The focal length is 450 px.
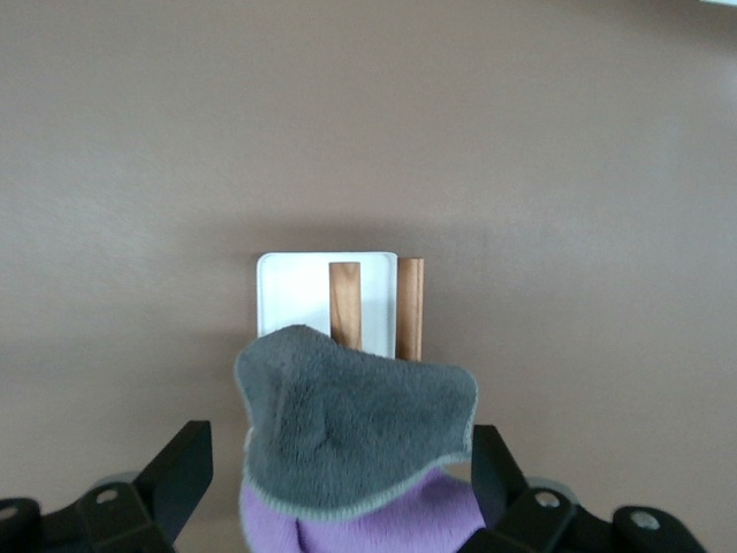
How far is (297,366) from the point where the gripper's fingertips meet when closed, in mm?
44

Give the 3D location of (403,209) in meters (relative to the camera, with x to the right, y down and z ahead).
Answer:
(0.025, -0.056, 0.348)

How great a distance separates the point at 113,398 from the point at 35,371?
50mm

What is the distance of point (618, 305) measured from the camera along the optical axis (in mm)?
414

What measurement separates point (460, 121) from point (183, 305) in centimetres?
25.2

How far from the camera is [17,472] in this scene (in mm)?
289

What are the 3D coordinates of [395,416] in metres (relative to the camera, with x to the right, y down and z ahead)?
(0.010, 0.057, 0.189)

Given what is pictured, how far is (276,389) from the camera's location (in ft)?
0.629

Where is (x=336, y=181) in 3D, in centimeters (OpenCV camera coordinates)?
(-2.6, -7.4, 33.1)

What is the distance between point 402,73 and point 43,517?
1.091 feet

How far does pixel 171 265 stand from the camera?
1.000 feet

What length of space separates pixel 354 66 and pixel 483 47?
0.110 m

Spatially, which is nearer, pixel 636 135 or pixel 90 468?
pixel 90 468

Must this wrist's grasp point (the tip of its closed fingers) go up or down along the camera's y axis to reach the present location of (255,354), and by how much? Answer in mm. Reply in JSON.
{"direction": "up", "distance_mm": 27}

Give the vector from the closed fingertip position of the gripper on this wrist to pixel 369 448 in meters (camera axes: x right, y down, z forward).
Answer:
(0.009, 0.005, 0.016)

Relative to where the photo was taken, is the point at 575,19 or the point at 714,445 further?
the point at 714,445

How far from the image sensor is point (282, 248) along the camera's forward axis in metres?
0.325

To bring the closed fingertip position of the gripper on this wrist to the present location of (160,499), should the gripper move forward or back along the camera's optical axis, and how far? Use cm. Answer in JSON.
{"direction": "back", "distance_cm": 4.8}

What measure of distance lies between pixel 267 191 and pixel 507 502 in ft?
0.859

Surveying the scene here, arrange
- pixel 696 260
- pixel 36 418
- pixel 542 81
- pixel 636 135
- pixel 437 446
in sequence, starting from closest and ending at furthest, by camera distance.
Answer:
1. pixel 437 446
2. pixel 36 418
3. pixel 542 81
4. pixel 636 135
5. pixel 696 260

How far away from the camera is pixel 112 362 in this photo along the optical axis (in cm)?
29.9

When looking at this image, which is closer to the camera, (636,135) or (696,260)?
(636,135)

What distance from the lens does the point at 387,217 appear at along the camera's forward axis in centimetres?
34.5

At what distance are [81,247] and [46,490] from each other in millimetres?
164

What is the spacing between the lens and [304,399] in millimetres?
184

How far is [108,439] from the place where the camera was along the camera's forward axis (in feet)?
0.994

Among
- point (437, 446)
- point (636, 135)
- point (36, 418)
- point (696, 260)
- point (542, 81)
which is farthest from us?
point (696, 260)
